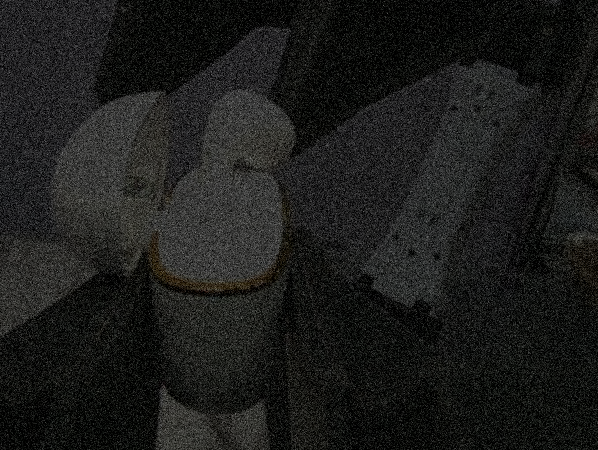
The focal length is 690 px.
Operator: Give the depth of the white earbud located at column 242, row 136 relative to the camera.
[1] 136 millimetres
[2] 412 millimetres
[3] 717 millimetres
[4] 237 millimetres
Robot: 1
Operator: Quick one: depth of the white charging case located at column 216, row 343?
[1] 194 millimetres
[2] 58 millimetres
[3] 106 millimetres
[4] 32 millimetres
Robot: 3
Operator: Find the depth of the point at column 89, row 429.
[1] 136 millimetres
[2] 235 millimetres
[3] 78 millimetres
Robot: 3
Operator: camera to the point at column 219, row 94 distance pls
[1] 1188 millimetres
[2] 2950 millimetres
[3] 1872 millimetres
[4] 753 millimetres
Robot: 4
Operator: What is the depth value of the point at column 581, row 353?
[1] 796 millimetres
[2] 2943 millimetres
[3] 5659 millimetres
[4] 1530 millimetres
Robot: 1
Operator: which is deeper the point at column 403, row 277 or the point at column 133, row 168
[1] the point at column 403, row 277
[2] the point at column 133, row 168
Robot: 1
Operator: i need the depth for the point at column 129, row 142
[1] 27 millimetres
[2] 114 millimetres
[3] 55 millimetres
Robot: 2
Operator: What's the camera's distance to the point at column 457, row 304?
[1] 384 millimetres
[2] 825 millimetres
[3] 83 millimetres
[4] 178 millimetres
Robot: 2
